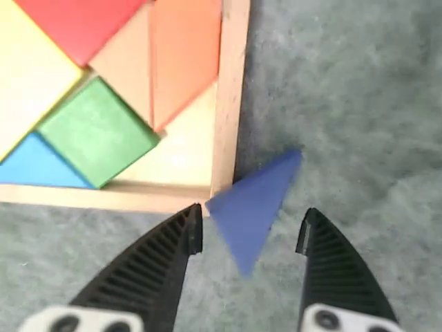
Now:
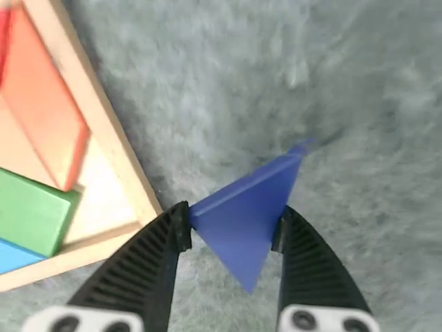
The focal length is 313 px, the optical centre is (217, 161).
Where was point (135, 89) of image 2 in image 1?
[282, 58]
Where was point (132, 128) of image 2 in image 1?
[259, 97]
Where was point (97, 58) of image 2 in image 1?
[259, 13]
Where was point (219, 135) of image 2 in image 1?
[342, 131]
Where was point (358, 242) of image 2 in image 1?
[417, 266]
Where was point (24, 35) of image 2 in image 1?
out of view
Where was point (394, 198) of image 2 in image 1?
out of view
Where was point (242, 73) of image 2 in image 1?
[395, 78]
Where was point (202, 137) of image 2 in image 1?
[324, 128]
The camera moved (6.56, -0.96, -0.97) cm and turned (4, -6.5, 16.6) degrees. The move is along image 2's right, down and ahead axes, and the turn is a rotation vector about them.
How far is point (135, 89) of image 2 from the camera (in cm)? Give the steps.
In image 1: (282, 58)
Lens distortion: small
Corrected for the turn = (282, 58) rotated by (-4, 6.5, -16.6) degrees = (288, 60)
Parallax in x = 288 - 135 = 153 px
Pixels from centre = 288 - 217 = 71 px
Depth = (focal length * move right - pixels from centre * move ahead) / parallax = (313 * 6.56 - 71 * (-0.97)) / 153 = (2053.28 - (-68.87)) / 153 = 2122.15 / 153 = 13.9 cm
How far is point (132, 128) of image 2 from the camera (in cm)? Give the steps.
In image 1: (259, 97)
Lens distortion: small
Corrected for the turn = (259, 97) rotated by (-4, 6.5, -16.6) degrees = (277, 104)
Parallax in x = 277 - 132 = 145 px
Pixels from centre = 277 - 217 = 60 px
Depth = (focal length * move right - pixels from centre * move ahead) / parallax = (313 * 6.56 - 60 * (-0.97)) / 145 = (2053.28 - (-58.2)) / 145 = 2111.48 / 145 = 14.6 cm
